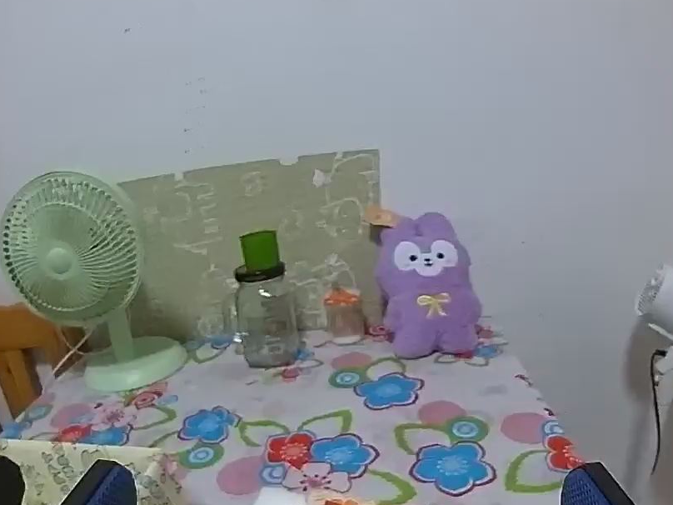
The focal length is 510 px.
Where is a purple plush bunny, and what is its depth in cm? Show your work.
Location: (423, 269)
Edges: (384, 293), (469, 279)
Size in pixels = sqrt((469 - 384)^2 + (293 - 279)^2) = 86 px
Real size ≈ 12.2 cm
Depth = focal length * real size / size in pixels = 510 * 12.2 / 86 = 72.3 cm
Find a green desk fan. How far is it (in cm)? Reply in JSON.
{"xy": [71, 239], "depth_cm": 57.2}
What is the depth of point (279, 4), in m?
0.675
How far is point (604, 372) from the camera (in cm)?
86.7
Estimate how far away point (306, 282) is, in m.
0.825
